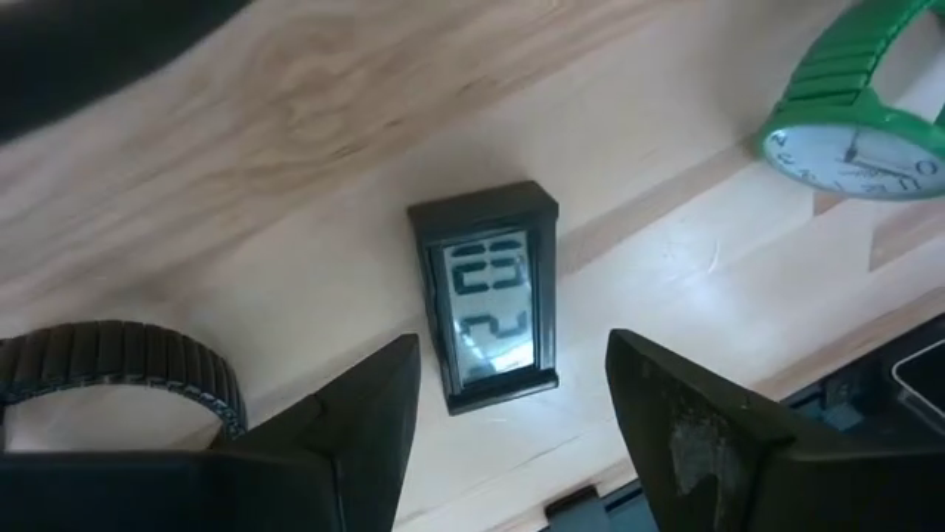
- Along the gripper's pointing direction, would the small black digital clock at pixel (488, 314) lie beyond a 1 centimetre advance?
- Yes.
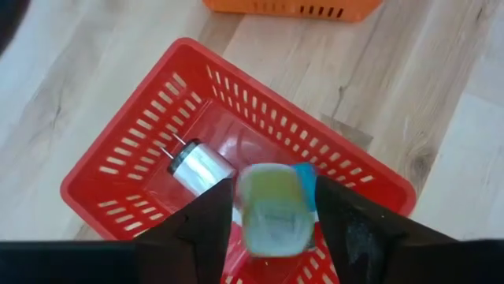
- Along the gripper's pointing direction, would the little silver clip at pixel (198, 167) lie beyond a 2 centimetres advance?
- Yes.
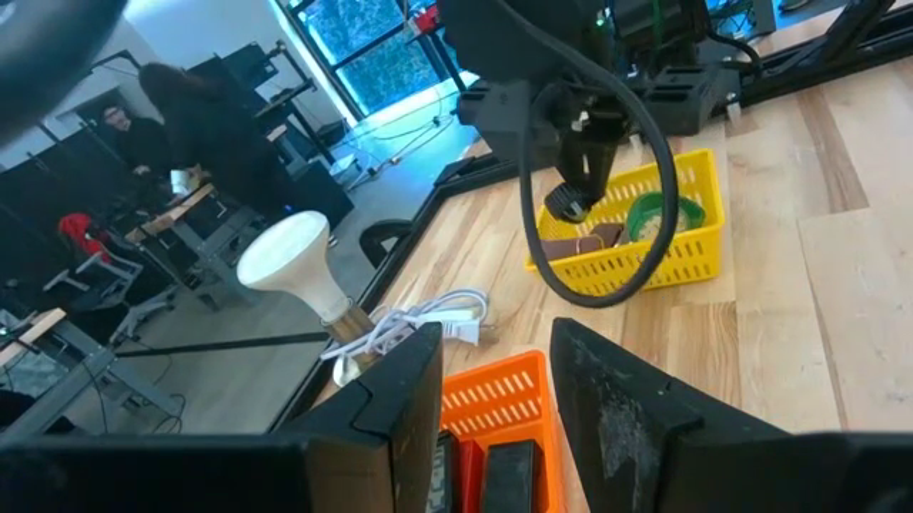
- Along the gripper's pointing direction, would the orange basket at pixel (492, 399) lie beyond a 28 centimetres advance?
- No.
